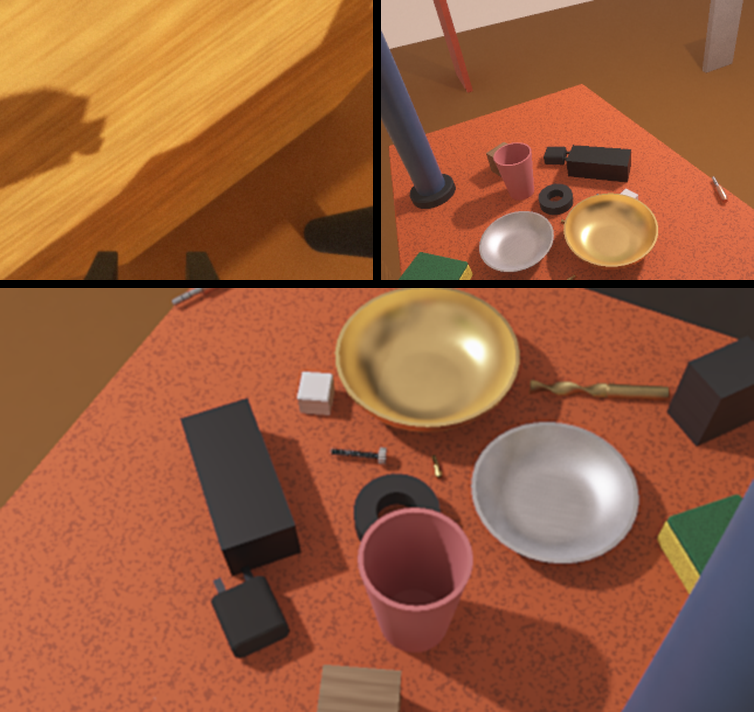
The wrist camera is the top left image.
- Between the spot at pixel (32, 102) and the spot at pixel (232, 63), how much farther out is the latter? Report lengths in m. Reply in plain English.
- The range offset of the spot at pixel (232, 63) beyond the spot at pixel (32, 102) is 0.115 m.
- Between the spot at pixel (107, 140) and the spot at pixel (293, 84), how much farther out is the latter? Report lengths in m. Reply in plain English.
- The range offset of the spot at pixel (293, 84) beyond the spot at pixel (107, 140) is 0.226 m.
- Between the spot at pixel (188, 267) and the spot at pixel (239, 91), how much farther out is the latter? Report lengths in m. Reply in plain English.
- The range offset of the spot at pixel (239, 91) beyond the spot at pixel (188, 267) is 0.209 m.
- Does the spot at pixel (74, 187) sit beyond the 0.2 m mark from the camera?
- Yes.
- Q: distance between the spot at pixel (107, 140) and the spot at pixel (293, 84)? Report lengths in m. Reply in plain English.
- The distance from the spot at pixel (107, 140) to the spot at pixel (293, 84) is 0.302 m.
